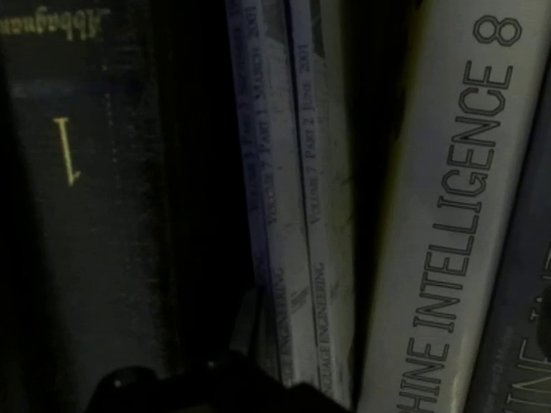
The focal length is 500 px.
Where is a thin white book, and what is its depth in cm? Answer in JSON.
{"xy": [259, 43], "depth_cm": 13.4}
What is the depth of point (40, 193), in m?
0.123
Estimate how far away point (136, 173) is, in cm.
11.7
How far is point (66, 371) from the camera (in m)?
0.135
